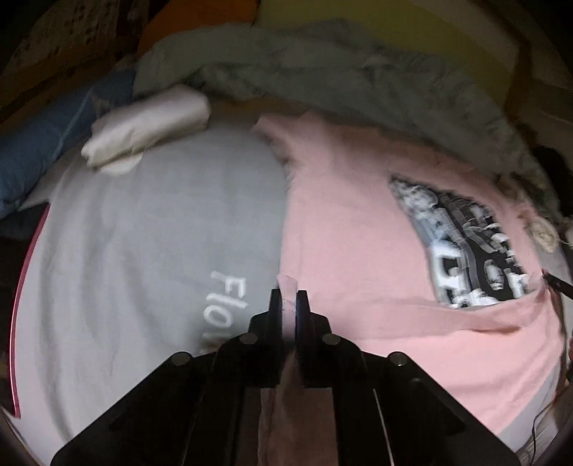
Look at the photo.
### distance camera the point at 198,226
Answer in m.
0.160 m

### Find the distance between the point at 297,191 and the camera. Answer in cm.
19.5 cm

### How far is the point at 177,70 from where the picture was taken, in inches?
13.2 in

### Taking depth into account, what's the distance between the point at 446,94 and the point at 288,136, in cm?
73.6 cm

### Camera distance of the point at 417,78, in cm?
51.4 cm

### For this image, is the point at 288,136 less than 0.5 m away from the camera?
Yes

